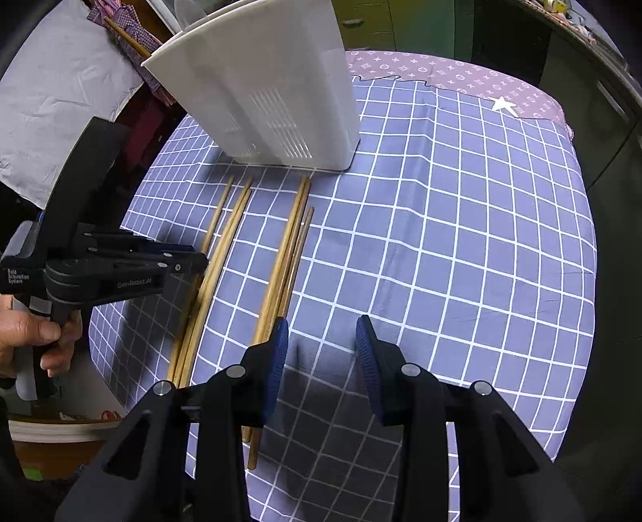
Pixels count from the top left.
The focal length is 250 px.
**Question:** Looking at this photo, what's the depth of point <269, 245>?
A. 202 millimeters
B. 124 millimeters
**Answer:** A. 202 millimeters

**Question:** Work out how far point <435, 145> is from the camera's viewpoint.
A. 269 millimeters
B. 385 millimeters
C. 187 millimeters
D. 131 millimeters
**Answer:** C. 187 millimeters

**Question:** how much deeper in the frame is point <135, 173> than point <179, 372>
A. 511 millimeters
B. 840 millimeters
**Answer:** B. 840 millimeters

**Question:** please estimate depth for point <329, 99>
A. 15 millimeters
B. 131 millimeters
C. 30 millimeters
D. 63 millimeters
**Answer:** B. 131 millimeters

**Question:** Straight-line distance, point <486, 271> to point <435, 145>?
A. 120 millimeters
B. 225 millimeters
C. 64 millimeters
D. 421 millimeters
**Answer:** A. 120 millimeters

